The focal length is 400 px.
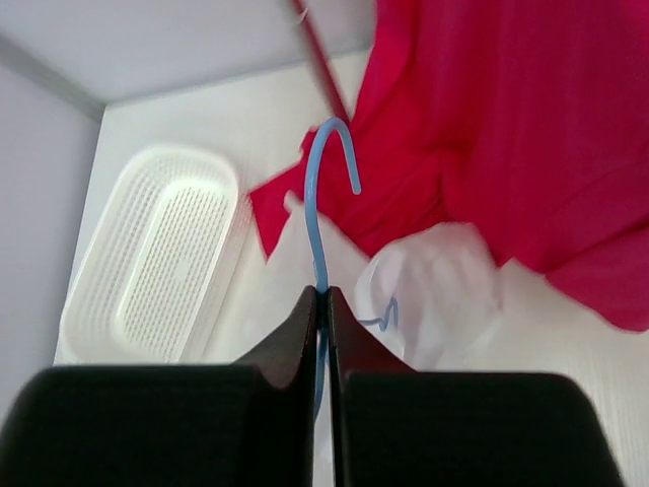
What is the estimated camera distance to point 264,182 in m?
0.64

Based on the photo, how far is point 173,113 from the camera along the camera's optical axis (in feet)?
2.47

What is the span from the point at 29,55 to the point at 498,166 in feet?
2.59

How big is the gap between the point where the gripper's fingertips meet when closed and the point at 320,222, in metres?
0.42

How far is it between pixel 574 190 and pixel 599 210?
2.5cm

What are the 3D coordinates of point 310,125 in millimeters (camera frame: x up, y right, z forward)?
(195, -30, 641)

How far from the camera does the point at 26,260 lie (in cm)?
68.6

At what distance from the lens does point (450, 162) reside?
0.50 m

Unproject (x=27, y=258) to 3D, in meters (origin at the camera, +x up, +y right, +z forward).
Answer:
(-0.021, -0.529, 0.688)

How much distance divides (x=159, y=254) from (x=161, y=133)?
9.51 inches

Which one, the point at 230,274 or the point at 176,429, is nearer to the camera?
the point at 176,429

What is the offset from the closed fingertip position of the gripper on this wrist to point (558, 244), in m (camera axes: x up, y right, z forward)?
(0.019, 0.177, 0.152)

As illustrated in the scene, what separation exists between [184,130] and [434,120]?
0.47 m

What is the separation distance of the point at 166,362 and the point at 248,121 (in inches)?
16.56

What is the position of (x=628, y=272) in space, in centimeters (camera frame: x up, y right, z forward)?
(-1.7, 19.1, 25.0)

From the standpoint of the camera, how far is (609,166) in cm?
21.5

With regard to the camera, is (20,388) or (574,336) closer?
(574,336)

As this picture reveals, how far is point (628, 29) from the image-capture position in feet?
0.57

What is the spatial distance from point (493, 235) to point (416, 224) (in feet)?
0.46

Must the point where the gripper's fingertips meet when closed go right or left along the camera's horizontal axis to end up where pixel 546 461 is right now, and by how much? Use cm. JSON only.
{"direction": "right", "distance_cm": 1.8}

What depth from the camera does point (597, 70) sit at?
20.0 centimetres

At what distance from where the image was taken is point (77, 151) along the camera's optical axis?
78.5 centimetres

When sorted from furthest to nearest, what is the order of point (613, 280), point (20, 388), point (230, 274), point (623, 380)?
point (20, 388) > point (230, 274) > point (623, 380) > point (613, 280)

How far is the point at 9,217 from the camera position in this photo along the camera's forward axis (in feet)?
2.17

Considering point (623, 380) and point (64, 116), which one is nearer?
point (623, 380)

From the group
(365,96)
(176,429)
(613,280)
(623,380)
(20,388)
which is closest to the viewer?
(176,429)

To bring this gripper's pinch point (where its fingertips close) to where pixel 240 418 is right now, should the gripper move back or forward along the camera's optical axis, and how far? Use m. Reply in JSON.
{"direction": "back", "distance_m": 0.116}
